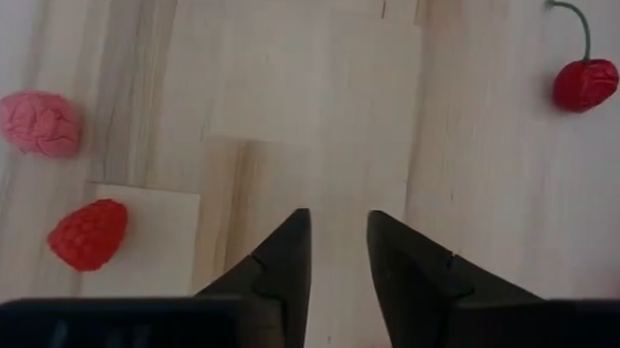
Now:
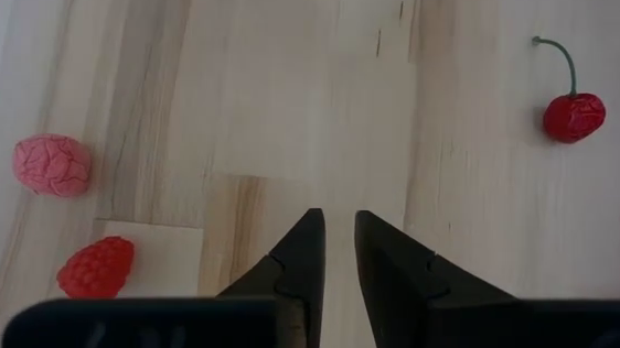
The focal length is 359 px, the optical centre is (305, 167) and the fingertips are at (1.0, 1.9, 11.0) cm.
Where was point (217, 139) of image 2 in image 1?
[214, 100]
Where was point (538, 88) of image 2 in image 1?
[550, 53]
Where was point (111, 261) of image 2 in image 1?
[104, 224]
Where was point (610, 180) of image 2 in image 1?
[619, 151]
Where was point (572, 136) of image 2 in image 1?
[583, 104]
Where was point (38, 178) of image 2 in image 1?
[24, 136]
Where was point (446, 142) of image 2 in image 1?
[452, 110]
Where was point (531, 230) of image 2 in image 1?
[535, 203]
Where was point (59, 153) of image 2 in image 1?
[46, 111]
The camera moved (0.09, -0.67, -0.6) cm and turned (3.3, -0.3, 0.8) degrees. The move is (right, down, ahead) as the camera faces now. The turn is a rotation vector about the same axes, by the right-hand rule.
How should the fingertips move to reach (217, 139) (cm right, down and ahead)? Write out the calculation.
Match in image 1: (214, 100)
Lens distortion: small
Without the rotation = (214, 100) rotated by (-3.3, 0.3, -0.8) degrees = (216, 123)
Shift in y = 123 − 139 = -16 px
Pixels from centre = 123 − 167 = -44 px
Depth = (focal length × move down − pixels from centre × move ahead) ÷ shift = (359 × (-0.67) − (-44) × (-0.6)) ÷ (-16) = (-240.53 − 26.4) ÷ (-16) = -266.93 ÷ (-16) = 16.7 cm
Right of the camera = (x − centre x) × depth ÷ focal length = (217 − 305) × 16.7 ÷ 359 = -4.1 cm
Down from the camera = (y − centre y) × depth ÷ focal length = (139 − 167) × 16.7 ÷ 359 = -1.3 cm
Offset = (right, down, depth) − fingertips = (-4.1, -1.3, 16.7) − (1.0, 1.9, 11.0) = (-5.1, -3.2, 5.7) cm
If I closed now, would that point be between the fingertips? no
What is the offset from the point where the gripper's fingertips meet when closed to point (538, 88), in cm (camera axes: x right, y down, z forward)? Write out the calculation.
Match in image 1: (550, 53)
Lens distortion: small, but the point shifts too little to triangulate reliably
Depth ≈ 19.3 cm
Right of the camera ≈ 12.7 cm
Down from the camera ≈ -4.3 cm
Offset = (right, down, depth) − fingertips = (12.7, -4.3, 19.3) − (1.0, 1.9, 11.0) = (11.7, -6.2, 8.3) cm
If I closed now, would that point be between the fingertips? no
